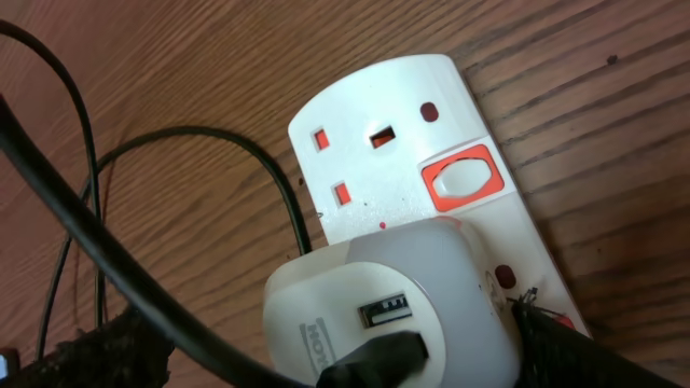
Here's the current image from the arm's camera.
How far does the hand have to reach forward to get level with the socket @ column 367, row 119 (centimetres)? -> 4.7 centimetres.
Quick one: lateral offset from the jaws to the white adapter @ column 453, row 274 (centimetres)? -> 2.5 centimetres to the right.
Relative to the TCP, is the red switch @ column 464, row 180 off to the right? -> Yep.
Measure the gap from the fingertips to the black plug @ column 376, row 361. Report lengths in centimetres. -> 3.0 centimetres.
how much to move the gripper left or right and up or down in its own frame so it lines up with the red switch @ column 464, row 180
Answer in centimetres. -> 3.7 centimetres to the right, 3.0 centimetres up.
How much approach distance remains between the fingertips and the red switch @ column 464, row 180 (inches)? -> 1.0 inches.
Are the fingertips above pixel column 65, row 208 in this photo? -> Nope.
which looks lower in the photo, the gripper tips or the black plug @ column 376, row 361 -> The black plug @ column 376, row 361.
